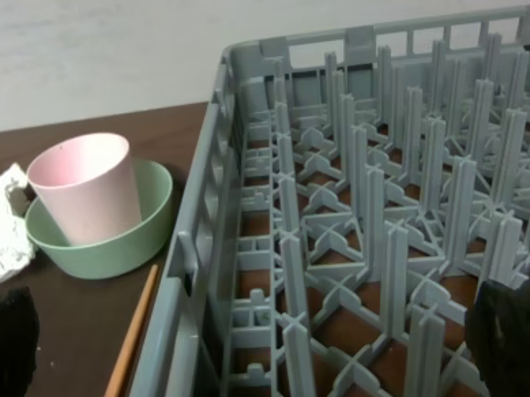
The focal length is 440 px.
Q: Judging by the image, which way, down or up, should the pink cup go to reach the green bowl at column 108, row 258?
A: Down.
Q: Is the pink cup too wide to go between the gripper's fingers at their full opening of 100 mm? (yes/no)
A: No.
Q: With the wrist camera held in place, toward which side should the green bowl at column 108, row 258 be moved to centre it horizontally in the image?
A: Right.
